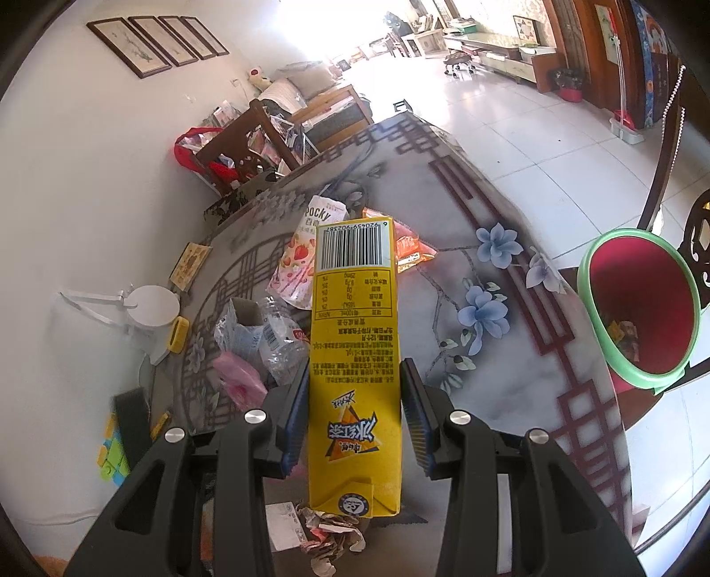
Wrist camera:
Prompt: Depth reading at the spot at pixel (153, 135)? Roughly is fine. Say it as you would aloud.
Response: eighty-three centimetres

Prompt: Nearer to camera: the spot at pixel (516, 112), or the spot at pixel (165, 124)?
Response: the spot at pixel (165, 124)

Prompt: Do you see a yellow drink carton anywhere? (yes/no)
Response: yes

